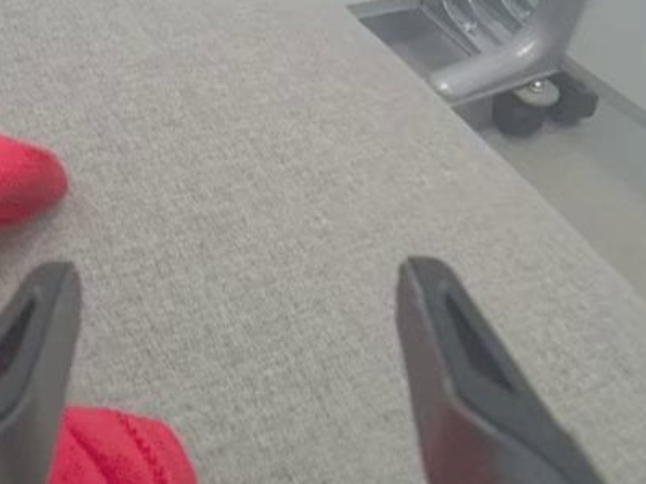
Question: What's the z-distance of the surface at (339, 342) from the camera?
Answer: 19.6 centimeters

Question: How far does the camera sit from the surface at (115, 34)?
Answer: 27.0 centimeters

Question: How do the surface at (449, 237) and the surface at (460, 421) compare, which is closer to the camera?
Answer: the surface at (460, 421)

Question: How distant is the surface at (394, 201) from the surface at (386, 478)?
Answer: 8.8 centimeters

